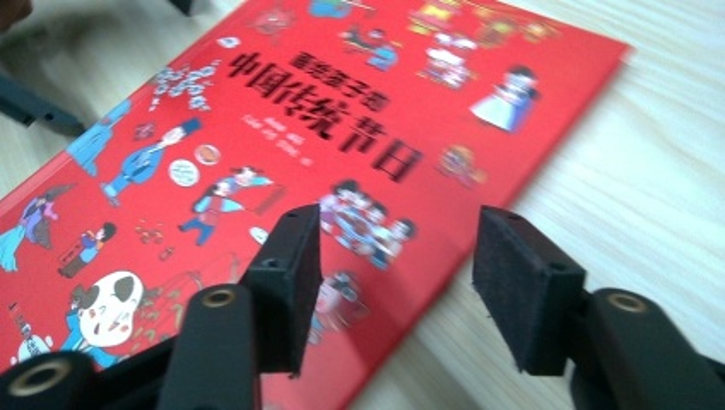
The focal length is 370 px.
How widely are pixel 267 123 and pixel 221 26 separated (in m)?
0.08

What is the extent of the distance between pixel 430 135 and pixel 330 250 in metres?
0.06

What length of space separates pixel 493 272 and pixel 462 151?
2.31 inches

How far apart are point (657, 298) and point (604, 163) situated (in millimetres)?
48

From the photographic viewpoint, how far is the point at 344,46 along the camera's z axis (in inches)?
6.63

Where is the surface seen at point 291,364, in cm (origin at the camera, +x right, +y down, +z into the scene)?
(-1.4, 3.1, 7.2)

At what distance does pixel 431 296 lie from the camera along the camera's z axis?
11.4cm

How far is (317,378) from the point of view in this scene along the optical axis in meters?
0.11

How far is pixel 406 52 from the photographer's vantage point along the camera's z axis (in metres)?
0.16

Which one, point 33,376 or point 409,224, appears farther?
point 409,224

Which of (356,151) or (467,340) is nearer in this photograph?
(467,340)

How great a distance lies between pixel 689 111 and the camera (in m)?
0.13

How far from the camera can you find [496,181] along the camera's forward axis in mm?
124

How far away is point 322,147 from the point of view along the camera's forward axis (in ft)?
0.48

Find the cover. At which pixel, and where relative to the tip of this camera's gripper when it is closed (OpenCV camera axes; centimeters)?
[257, 128], offset (-5.3, -3.9, 4.5)

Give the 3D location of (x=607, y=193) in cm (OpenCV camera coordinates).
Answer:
(8.3, -0.4, 12.5)

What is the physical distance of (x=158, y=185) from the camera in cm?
15.4

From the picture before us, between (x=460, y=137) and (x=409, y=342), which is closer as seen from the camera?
(x=409, y=342)
